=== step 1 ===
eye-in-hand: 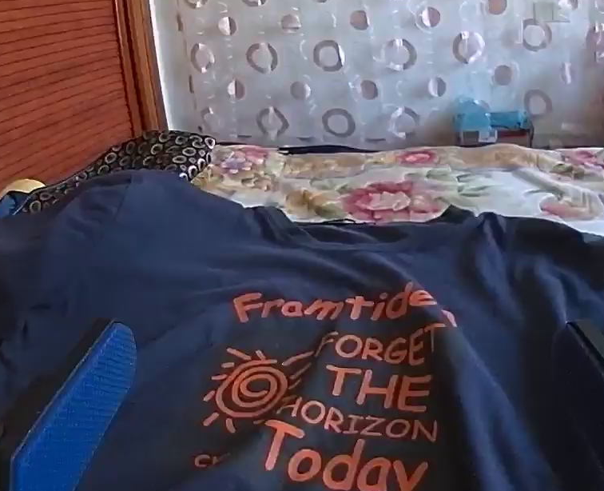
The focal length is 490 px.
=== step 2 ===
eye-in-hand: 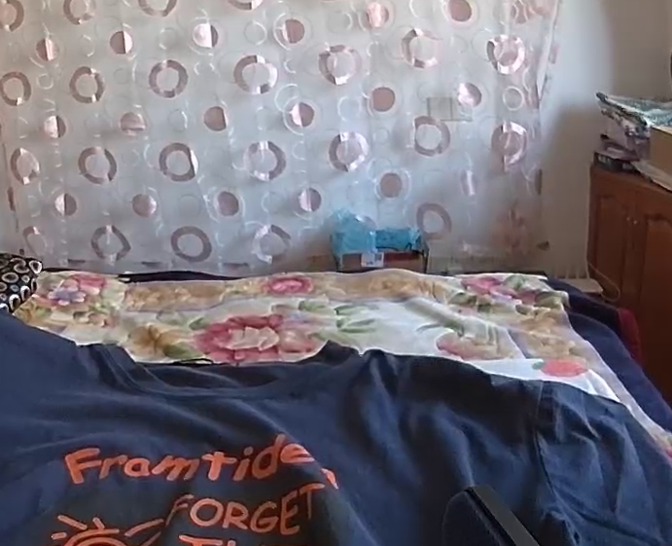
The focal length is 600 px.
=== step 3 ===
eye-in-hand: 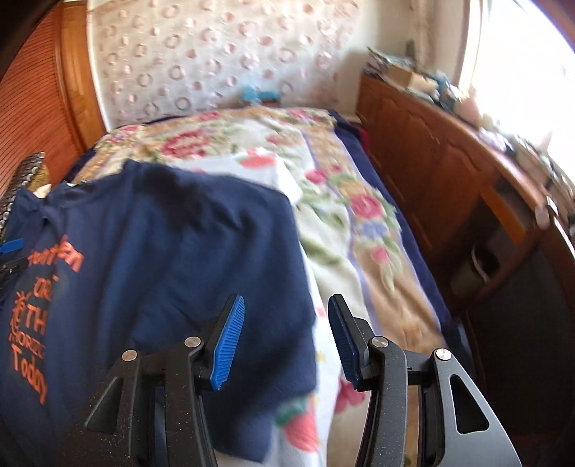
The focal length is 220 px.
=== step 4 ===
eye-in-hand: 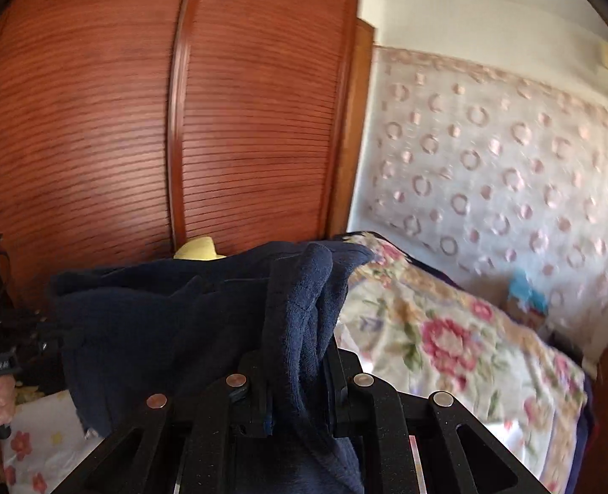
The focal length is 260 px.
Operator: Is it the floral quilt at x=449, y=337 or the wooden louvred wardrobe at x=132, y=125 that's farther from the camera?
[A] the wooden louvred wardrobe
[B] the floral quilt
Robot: [B] the floral quilt
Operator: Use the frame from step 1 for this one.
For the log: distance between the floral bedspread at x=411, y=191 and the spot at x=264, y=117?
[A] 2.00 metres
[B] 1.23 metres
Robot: [B] 1.23 metres
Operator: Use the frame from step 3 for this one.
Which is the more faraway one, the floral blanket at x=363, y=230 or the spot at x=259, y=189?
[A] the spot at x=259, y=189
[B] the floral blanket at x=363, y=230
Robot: [B] the floral blanket at x=363, y=230
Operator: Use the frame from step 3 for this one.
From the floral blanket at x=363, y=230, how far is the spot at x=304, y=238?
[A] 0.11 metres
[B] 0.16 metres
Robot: [B] 0.16 metres
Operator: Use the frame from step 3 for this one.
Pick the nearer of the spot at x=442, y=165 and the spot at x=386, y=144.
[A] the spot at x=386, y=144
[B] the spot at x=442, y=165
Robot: [B] the spot at x=442, y=165
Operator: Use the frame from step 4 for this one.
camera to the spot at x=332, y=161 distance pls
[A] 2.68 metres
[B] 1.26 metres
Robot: [B] 1.26 metres
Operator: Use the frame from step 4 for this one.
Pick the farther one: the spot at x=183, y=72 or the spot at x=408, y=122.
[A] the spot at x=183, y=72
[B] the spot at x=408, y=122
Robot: [B] the spot at x=408, y=122
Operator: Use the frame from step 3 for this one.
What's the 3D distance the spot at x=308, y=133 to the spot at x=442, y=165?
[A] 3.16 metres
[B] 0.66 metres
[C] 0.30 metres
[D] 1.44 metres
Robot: [B] 0.66 metres
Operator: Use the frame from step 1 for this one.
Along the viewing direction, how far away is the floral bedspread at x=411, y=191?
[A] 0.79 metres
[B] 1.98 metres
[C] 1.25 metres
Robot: [C] 1.25 metres
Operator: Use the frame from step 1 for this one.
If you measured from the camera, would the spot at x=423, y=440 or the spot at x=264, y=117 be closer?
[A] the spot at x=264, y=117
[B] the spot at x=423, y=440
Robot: [B] the spot at x=423, y=440
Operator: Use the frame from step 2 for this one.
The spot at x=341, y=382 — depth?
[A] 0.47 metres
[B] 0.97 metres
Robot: [A] 0.47 metres
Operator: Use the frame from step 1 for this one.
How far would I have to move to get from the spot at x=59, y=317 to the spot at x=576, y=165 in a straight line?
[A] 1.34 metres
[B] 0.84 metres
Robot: [A] 1.34 metres
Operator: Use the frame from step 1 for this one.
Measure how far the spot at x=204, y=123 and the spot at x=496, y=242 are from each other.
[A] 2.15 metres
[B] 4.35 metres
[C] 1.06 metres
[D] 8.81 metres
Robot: [A] 2.15 metres
